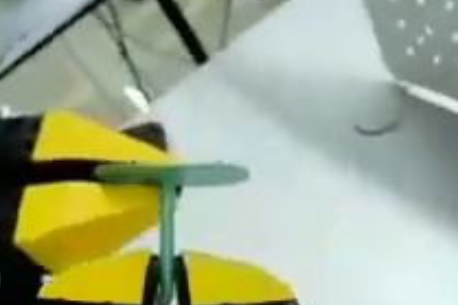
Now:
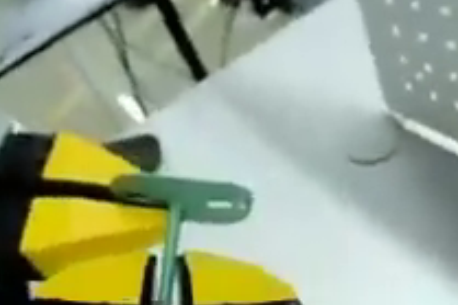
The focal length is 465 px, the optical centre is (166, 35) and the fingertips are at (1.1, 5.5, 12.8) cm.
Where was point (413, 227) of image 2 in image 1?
[425, 193]
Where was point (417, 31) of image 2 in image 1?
out of view
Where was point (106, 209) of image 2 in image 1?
[97, 191]
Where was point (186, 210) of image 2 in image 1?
[180, 185]
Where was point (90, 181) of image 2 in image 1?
[80, 157]
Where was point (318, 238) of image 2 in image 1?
[330, 211]
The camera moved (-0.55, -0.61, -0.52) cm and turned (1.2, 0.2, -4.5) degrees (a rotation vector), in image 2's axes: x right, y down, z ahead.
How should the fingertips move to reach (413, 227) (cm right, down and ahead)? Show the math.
Match in image 1: (425, 193)
Lens distortion: too large to triangulate
Estimated depth ≈ 27.0 cm
Right of the camera ≈ 17.1 cm
Down from the camera ≈ 13.3 cm
From the fingertips = (right, down, depth) - fingertips = (17.1, 13.3, 27.0) - (1.1, 5.5, 12.8) = (16.0, 7.8, 14.2) cm
Between the fingers? no
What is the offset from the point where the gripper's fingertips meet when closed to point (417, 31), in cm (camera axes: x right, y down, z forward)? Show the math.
Match in image 1: out of view, so can't triangulate
Estimated depth ≈ 29.0 cm
Right of the camera ≈ 17.5 cm
Down from the camera ≈ -0.3 cm
From the fingertips = (right, down, depth) - fingertips = (17.5, -0.3, 29.0) - (1.1, 5.5, 12.8) = (16.4, -5.8, 16.2) cm
Between the fingers? no
